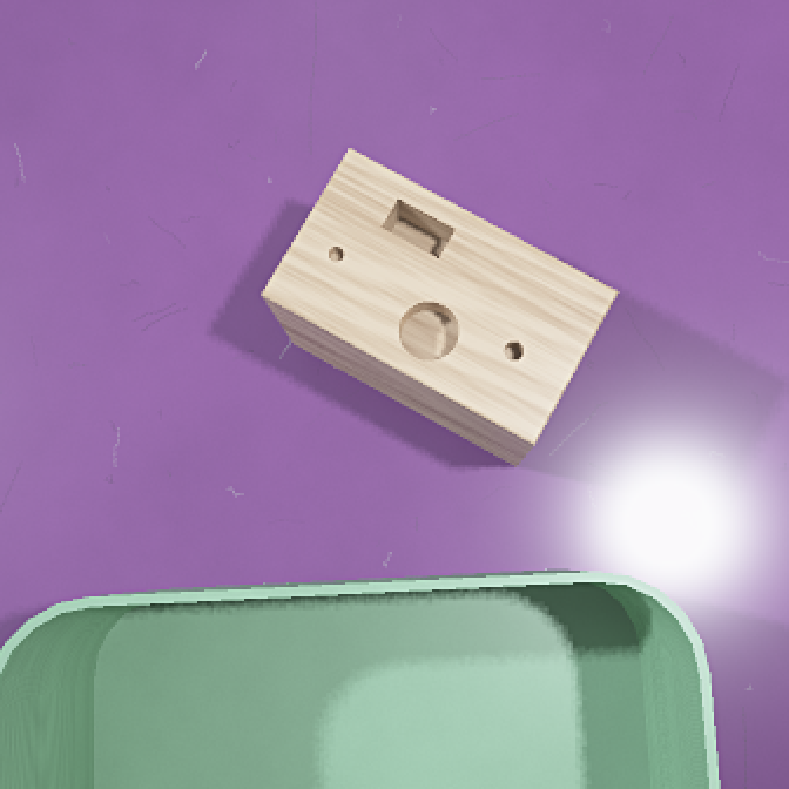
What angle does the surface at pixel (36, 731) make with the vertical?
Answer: 0 degrees.
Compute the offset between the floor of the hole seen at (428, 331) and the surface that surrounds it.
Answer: 0.4 inches.
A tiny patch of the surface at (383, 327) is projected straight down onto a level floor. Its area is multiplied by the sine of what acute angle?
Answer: 90 degrees.
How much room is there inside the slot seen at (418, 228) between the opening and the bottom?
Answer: 0.5 inches.
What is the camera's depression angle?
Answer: 80 degrees.
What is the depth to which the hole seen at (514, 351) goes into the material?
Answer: 0.3 inches.
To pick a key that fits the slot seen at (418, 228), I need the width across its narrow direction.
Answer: 0.4 inches.
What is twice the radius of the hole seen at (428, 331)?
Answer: 0.6 inches.
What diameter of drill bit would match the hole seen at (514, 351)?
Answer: 0.2 inches.
